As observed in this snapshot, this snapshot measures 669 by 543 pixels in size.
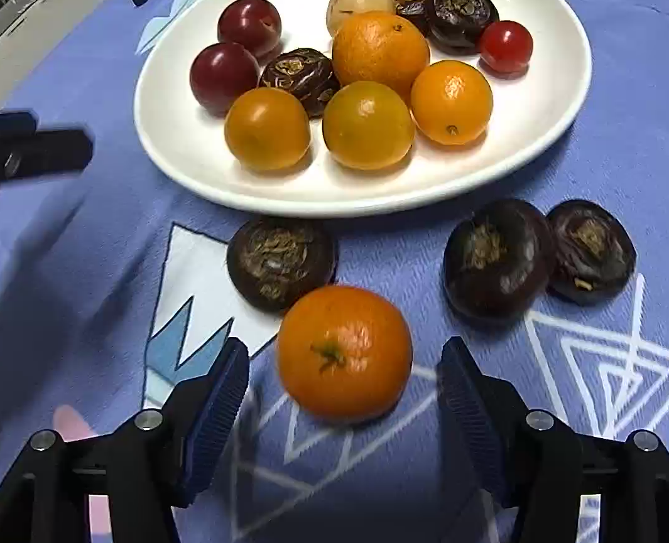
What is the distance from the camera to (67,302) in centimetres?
17.7

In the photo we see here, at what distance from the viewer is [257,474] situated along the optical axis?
127 mm

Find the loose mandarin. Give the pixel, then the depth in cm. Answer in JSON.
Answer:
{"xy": [345, 353], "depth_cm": 10.5}

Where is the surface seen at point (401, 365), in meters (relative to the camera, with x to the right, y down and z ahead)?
(0.019, 0.027, 0.110)

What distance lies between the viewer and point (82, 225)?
0.197 metres

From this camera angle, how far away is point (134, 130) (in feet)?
0.724

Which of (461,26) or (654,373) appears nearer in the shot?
(654,373)

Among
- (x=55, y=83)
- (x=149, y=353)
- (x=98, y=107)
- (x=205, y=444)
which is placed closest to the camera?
(x=205, y=444)

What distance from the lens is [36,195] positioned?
0.732 ft

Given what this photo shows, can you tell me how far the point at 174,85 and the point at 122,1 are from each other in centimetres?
34.8

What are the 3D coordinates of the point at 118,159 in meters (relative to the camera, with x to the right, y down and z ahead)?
(-0.139, -0.069, 0.212)

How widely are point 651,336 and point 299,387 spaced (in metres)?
0.133

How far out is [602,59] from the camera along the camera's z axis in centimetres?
16.7

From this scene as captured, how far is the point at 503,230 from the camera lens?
0.118 m

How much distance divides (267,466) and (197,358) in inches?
2.09

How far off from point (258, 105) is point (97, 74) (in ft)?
0.857

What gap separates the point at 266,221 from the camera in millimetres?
143

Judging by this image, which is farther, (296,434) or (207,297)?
(207,297)
